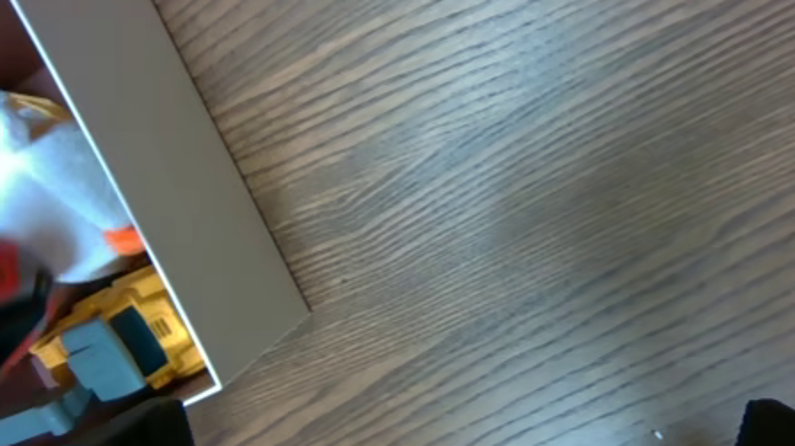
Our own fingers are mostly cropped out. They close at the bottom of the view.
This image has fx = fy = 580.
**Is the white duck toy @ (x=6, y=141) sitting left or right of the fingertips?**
left

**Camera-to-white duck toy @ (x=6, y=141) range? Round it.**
26 centimetres

